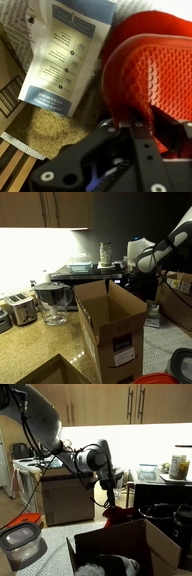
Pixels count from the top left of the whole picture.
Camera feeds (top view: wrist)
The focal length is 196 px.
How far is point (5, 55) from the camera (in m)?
0.322
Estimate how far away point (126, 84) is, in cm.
14.6
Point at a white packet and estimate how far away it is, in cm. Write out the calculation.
Position in the image: (66, 58)
Opposite edges: (30, 41), (96, 60)
Apparent size = sqrt((96 - 30)^2 + (60 - 41)^2) = 69 px
Real size: about 9.3 cm
Distance from the camera = focal length * real size / apparent size = 196 * 9.3 / 69 = 26.4 cm
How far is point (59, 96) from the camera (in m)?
0.308
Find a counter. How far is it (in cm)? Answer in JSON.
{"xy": [59, 130], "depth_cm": 43.4}
